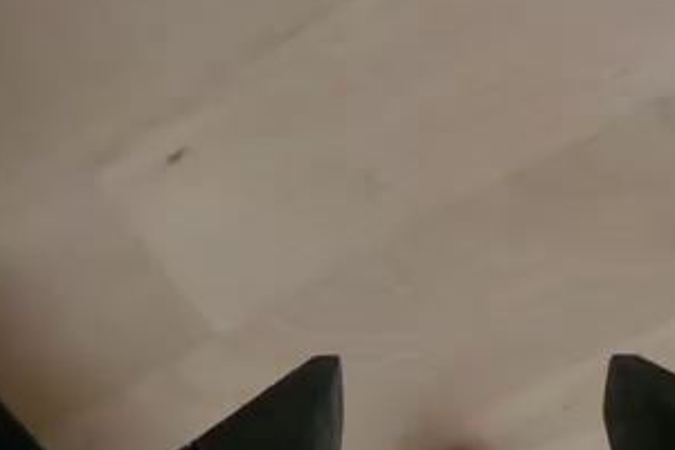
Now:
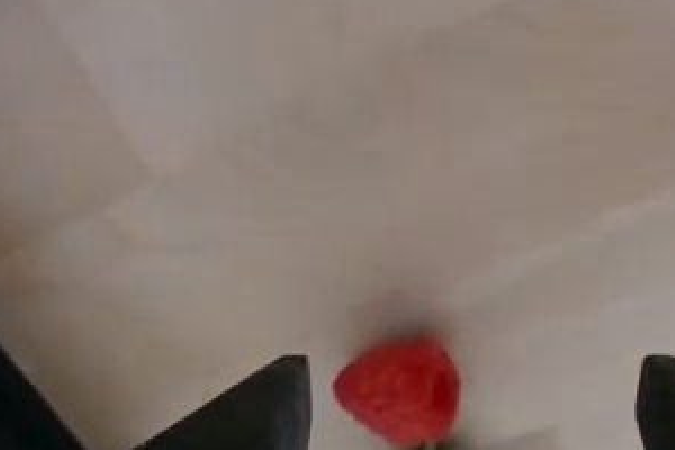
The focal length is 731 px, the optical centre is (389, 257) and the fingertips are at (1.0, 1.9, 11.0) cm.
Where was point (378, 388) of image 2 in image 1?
out of view
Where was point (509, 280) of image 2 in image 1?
[535, 406]
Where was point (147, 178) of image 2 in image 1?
[207, 335]
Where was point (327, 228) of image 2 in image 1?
[370, 371]
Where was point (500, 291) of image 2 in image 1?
[528, 417]
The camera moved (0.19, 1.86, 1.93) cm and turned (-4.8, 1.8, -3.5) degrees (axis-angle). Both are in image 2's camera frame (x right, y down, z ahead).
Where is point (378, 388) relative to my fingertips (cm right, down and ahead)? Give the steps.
In image 1: out of view, so can't triangulate
Estimated depth ≈ 15.7 cm
Right of the camera = (x - centre x) × depth / focal length = (378 - 389) × 15.7 / 731 = -0.2 cm
Down from the camera = (y - centre y) × depth / focal length = (388 - 257) × 15.7 / 731 = 2.8 cm
From the fingertips = (right, down, depth) - fingertips = (-0.2, 2.8, 15.7) - (1.0, 1.9, 11.0) = (-1.2, 0.9, 4.7) cm
Would closing now pinch that exact spot? no
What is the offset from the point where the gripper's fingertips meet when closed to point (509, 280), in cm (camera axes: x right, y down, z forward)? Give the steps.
In image 1: (535, 406)
Lens distortion: small
Corrected for the turn = (535, 406) rotated by (4.8, -1.8, 3.5) degrees = (502, 350)
Parallax in y = 350 - 280 = 70 px
Pixels from centre = 350 - 257 = 93 px
Depth = (focal length × move down - pixels from centre × move ahead) / parallax = (731 × 1.86 - 93 × 1.93) / 70 = (1359.66 - 179.49) / 70 = 1180.17 / 70 = 16.9 cm
Right of the camera = (x - centre x) × depth / focal length = (509 - 389) × 16.9 / 731 = 2.8 cm
Down from the camera = (y - centre y) × depth / focal length = (280 - 257) × 16.9 / 731 = 0.5 cm
From the fingertips = (right, down, depth) - fingertips = (2.8, 0.5, 16.9) - (1.0, 1.9, 11.0) = (1.8, -1.4, 5.9) cm
Would closing now pinch that exact spot? no
